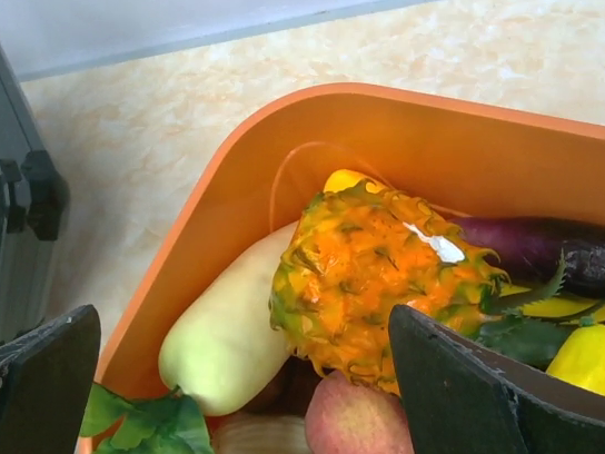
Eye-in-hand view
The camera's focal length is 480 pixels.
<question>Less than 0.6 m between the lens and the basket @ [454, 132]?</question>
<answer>yep</answer>
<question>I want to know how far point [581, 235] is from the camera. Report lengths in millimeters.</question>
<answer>279</answer>
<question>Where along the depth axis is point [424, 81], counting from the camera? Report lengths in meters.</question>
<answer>0.485</answer>
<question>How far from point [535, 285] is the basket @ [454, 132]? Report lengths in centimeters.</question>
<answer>9.7</answer>
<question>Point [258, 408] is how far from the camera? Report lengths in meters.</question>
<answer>0.307</answer>
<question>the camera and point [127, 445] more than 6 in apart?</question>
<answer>yep</answer>
